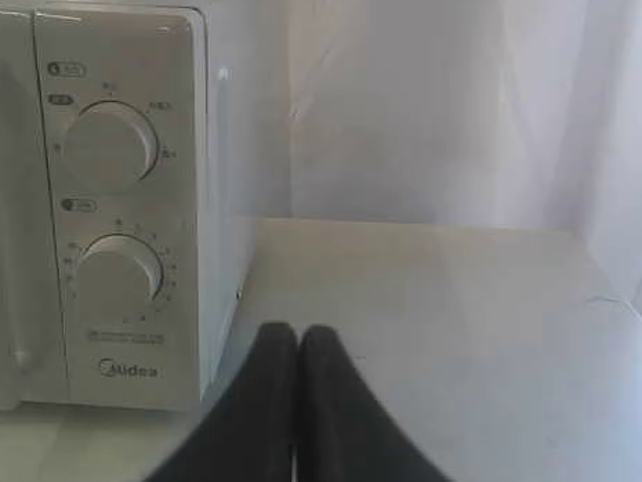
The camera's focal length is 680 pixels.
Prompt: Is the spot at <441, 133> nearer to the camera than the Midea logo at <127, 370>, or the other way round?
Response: the Midea logo at <127, 370>

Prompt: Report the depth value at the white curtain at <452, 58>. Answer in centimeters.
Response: 56.6 cm

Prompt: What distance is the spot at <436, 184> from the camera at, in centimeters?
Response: 61.6 cm

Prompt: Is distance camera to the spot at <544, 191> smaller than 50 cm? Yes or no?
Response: no

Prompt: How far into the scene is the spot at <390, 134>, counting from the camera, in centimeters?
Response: 59.9 cm

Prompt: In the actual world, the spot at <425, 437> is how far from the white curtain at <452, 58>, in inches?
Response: 13.0 in

